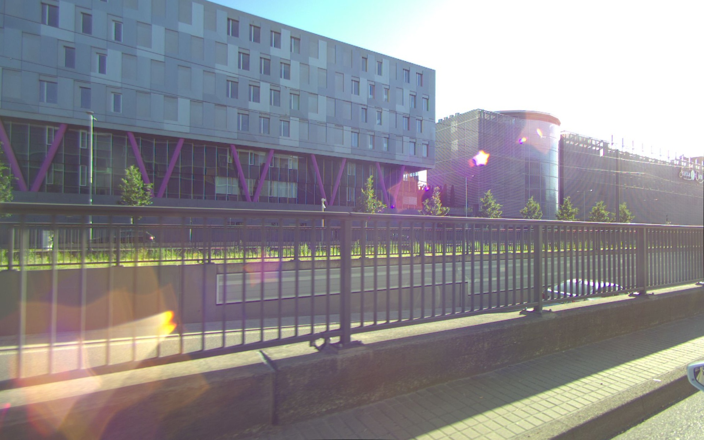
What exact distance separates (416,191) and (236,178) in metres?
35.1

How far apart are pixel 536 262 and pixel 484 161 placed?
222ft

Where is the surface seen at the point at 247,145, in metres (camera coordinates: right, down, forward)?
(-13.81, -9.61, 46.54)

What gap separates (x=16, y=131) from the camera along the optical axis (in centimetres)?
3535

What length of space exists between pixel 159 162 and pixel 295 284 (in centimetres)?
3824

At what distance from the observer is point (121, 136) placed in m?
39.6

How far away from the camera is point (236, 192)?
4617 centimetres

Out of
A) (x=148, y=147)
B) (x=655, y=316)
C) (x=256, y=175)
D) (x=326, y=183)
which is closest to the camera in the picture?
(x=655, y=316)

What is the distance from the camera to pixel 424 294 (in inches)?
522

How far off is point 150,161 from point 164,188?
3113 millimetres

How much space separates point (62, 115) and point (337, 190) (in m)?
32.6

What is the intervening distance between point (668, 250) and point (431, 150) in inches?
2243

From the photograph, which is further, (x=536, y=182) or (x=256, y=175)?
(x=536, y=182)

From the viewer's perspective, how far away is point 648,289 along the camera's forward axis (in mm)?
5386

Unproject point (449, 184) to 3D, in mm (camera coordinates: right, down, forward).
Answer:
(18107, -6944, 68755)

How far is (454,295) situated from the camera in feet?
46.4

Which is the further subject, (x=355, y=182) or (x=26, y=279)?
(x=355, y=182)

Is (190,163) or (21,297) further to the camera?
(190,163)

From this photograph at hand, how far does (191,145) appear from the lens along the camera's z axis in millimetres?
43290

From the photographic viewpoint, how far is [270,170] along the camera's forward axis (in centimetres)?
4842

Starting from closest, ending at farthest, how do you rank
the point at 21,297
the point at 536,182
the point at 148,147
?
the point at 21,297 < the point at 148,147 < the point at 536,182

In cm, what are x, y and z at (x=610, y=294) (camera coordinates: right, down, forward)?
(359, 97, 508)

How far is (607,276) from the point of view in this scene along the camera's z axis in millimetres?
4781
